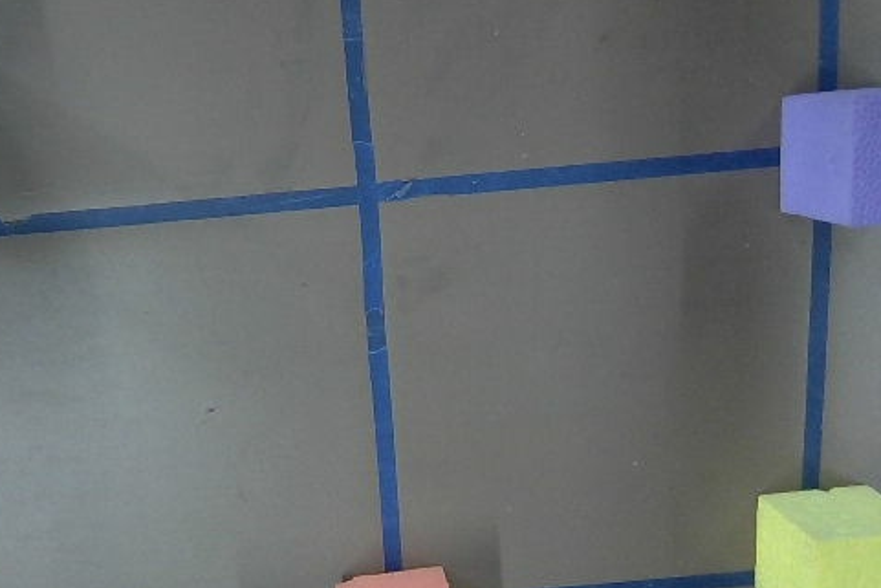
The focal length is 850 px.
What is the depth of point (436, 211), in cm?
43.8
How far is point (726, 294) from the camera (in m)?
0.449
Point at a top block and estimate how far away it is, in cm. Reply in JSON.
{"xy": [847, 138], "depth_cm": 37.7}
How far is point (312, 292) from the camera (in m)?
0.447
